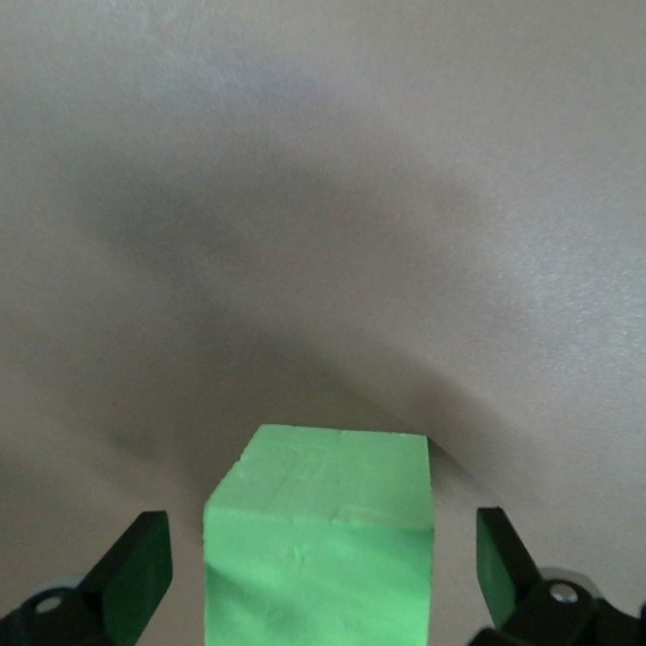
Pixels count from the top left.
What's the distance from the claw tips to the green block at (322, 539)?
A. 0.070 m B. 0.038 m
B
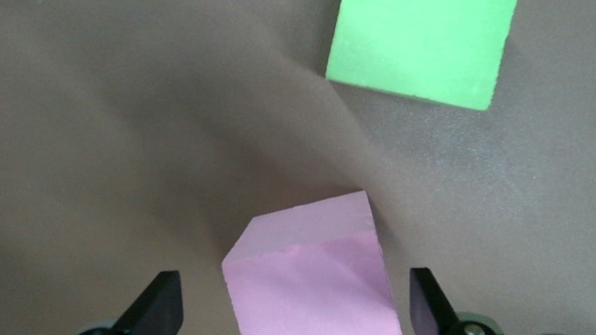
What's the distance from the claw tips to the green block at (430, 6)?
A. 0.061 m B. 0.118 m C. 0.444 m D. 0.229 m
B
